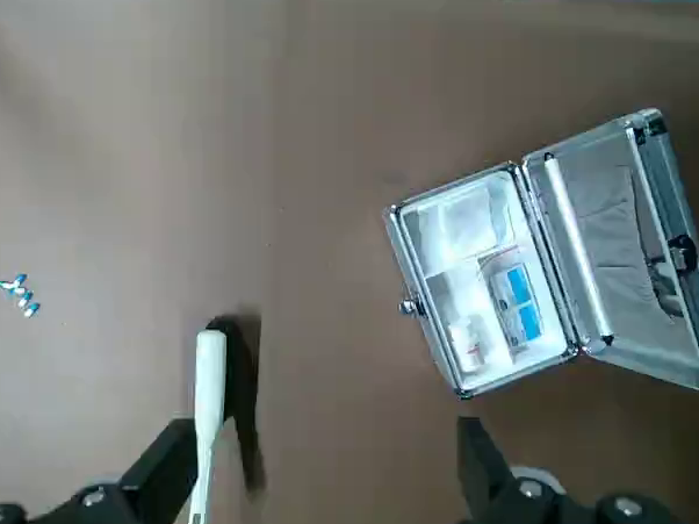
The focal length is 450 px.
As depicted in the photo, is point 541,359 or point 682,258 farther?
point 541,359

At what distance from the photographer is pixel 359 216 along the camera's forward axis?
0.637 metres

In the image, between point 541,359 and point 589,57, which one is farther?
point 589,57

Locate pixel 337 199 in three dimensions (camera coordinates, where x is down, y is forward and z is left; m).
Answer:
(-0.088, 0.634, 0.017)

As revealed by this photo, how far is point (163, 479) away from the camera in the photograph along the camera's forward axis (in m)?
0.118

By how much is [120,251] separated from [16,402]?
263 mm

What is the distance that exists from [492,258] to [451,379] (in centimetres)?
15.6

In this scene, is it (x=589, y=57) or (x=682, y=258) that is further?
(x=589, y=57)

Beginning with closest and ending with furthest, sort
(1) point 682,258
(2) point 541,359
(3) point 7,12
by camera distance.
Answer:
(1) point 682,258 < (2) point 541,359 < (3) point 7,12

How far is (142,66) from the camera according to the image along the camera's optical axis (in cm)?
61.6

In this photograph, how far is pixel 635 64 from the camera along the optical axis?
633 millimetres

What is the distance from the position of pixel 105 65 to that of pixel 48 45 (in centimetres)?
7.8

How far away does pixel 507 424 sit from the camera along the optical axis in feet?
2.173

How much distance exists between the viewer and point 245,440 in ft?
2.140

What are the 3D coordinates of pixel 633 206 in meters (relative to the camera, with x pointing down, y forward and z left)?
(-0.052, 0.415, -0.266)

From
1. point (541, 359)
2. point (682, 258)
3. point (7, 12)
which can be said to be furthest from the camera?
point (7, 12)

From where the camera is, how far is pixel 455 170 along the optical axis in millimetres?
636

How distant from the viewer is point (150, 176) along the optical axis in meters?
0.626

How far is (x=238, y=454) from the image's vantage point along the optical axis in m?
0.653

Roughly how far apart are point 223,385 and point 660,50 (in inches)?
30.35

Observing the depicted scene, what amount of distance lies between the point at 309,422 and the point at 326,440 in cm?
3.8

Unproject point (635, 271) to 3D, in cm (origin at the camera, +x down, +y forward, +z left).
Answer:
(0.9, 44.0, -28.5)

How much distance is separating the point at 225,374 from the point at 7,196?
0.390m
